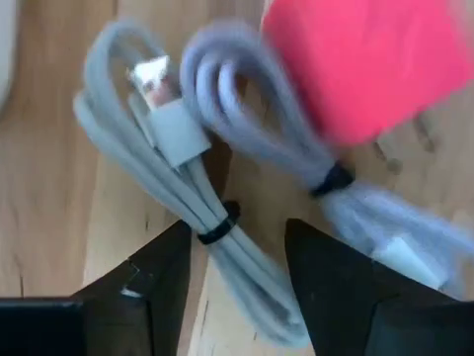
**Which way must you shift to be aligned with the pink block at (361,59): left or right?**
Right

